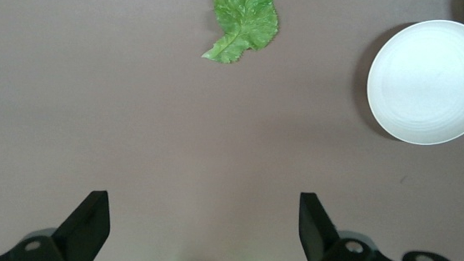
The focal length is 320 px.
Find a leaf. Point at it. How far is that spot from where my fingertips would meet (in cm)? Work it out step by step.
Where the fingertips would meet: pixel (203, 210), depth ≈ 16.4 cm
Leaf: pixel (246, 14), depth ≈ 58.6 cm
Ahead = object depth - fingertip depth = 58.6 - 16.4 = 42.2 cm
Right of the fingertips ≈ 5.2 cm
Down from the fingertips ≈ -19.6 cm
Distance = sqrt(ahead^2 + right^2 + down^2) = sqrt(42.2^2 + 5.2^2 + (-19.6)^2) = 46.8 cm
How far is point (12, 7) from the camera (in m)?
0.617
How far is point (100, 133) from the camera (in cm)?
65.4
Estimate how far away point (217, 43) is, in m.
0.602
